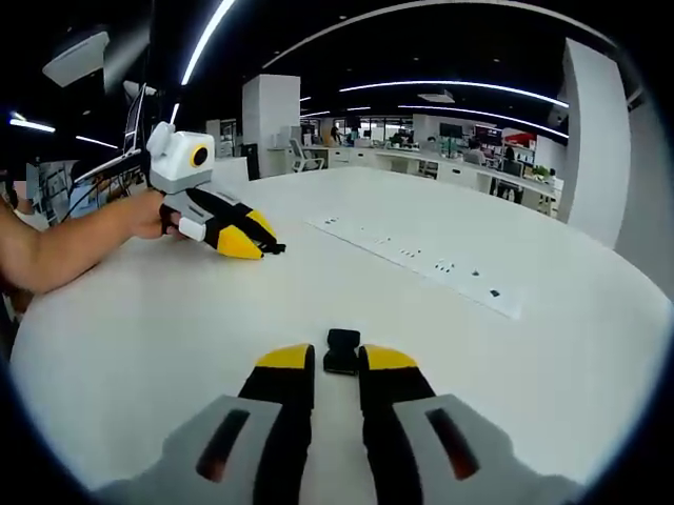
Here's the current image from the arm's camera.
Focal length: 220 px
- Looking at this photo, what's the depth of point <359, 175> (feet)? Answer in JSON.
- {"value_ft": 2.2}
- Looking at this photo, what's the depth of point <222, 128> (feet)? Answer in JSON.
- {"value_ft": 15.3}
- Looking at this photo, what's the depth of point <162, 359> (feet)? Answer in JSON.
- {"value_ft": 0.3}
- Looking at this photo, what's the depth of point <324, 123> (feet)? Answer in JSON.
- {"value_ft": 16.2}
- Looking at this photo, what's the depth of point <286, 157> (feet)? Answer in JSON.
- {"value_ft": 11.8}
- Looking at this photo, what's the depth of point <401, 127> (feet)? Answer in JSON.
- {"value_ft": 14.7}
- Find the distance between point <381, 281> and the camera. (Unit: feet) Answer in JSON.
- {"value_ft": 0.6}
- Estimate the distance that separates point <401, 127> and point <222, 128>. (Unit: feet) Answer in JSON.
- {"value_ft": 15.0}
